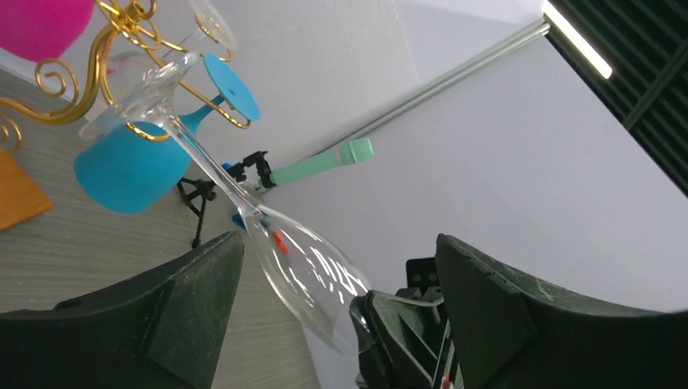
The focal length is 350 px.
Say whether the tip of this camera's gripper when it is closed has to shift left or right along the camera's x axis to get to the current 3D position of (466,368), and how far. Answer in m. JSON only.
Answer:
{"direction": "right", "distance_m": 0.042}

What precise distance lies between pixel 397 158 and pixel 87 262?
74.8 cm

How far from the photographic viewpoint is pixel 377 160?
3.333 ft

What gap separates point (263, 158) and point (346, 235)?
381mm

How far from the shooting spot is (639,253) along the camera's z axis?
2.419 feet

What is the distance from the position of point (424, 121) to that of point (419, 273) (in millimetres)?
707

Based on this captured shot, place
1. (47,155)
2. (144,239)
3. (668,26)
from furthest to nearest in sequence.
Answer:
(668,26)
(144,239)
(47,155)

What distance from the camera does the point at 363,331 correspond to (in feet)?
0.772

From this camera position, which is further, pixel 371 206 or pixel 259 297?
pixel 371 206

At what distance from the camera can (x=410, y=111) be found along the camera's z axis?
102.3 cm

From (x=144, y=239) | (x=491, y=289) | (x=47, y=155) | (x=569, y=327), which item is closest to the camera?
(x=569, y=327)

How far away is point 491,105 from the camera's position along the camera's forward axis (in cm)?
94.3

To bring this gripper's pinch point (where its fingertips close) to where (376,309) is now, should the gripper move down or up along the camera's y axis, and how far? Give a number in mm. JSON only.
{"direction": "down", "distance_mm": 57}

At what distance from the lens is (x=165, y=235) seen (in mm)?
646

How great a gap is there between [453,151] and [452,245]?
86.9 cm

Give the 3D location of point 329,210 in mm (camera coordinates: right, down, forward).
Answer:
(-42, 44, 1023)

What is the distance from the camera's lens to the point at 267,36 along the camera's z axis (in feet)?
2.202

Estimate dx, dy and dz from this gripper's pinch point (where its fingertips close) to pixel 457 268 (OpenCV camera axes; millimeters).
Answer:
(42, 6, -31)

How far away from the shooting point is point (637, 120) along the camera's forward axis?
254.7 cm

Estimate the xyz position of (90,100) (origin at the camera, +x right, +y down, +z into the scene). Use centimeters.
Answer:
(-21.9, -8.2, 30.0)

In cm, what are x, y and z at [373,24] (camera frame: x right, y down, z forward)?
(6.3, -36.4, 74.3)

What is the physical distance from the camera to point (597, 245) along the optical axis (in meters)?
0.768

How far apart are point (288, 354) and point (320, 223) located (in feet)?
1.192

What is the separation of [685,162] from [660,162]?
17.9cm

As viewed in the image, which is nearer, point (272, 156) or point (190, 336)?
point (190, 336)

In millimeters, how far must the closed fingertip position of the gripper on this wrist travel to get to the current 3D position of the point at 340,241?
842
